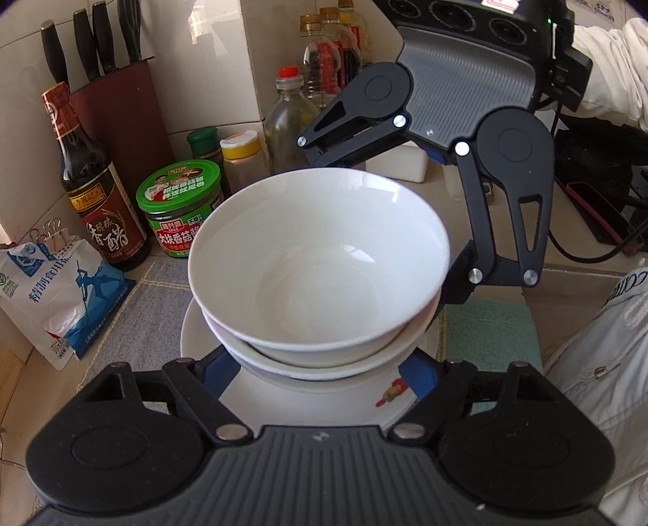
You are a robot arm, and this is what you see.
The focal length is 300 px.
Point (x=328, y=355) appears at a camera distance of 4 in.
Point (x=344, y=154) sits 7 in from the camera.
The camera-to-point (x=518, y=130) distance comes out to 4 in.
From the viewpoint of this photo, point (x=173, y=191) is 12 in away.
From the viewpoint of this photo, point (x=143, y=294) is 12 in away.
